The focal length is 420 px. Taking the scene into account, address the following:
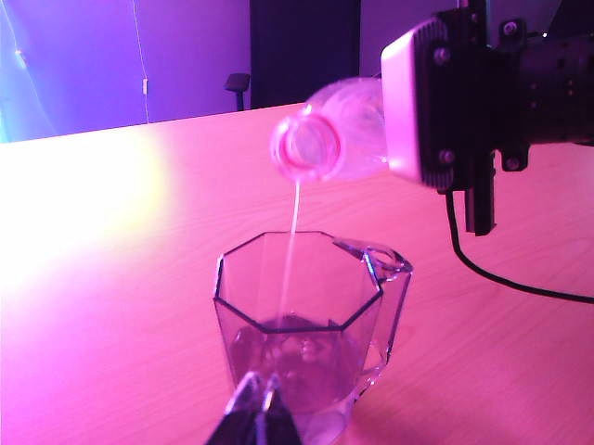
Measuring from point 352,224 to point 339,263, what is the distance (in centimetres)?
21.6

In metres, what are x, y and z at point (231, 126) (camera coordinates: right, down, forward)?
(-0.124, -0.164, 0.712)

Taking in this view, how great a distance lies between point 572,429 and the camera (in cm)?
24.9

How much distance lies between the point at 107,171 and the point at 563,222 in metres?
0.547

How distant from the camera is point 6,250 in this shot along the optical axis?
0.388 metres

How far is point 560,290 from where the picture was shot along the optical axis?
0.362 meters

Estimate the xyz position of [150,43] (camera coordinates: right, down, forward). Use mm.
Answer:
(-611, -717, 1680)

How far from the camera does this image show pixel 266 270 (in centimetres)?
23.7

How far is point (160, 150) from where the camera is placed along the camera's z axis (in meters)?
0.610

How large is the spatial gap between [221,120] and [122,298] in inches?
18.58

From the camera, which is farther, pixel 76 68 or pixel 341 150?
pixel 76 68

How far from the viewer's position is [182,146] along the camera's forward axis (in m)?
0.627

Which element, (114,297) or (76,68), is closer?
(114,297)

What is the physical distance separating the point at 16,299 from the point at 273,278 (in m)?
0.228

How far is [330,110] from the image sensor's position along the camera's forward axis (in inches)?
8.32

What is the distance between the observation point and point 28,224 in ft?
1.398

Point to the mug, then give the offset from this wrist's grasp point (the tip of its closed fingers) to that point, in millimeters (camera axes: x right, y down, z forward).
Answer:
(306, 315), offset (10, 18, 161)

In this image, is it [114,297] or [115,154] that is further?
[115,154]
